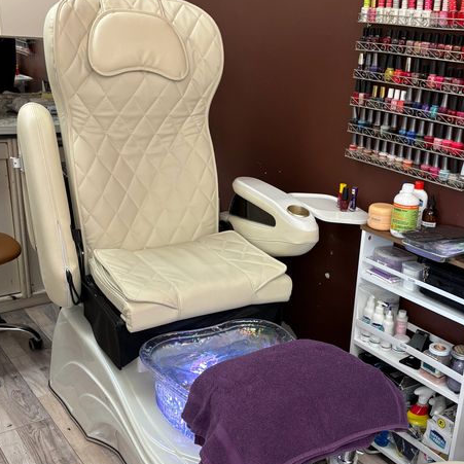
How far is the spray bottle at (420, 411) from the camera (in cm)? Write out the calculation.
Edges: (428, 387), (413, 434)
Real size ≈ 16.2 cm
Apparent size = √((428 − 413)² + (434 − 387)²) = 49 px
Focal length ≈ 620 px
Distance from the camera = focal length × real size ÷ apparent size = 620 × 16.2 ÷ 49 = 205.0 cm
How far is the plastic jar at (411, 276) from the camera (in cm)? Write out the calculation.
Edges: (412, 261), (412, 291)
Real size ≈ 9.7 cm
Apparent size = 291 − 261 = 30 px
Distance from the camera = focal length × real size ÷ apparent size = 620 × 9.7 ÷ 30 = 200.5 cm
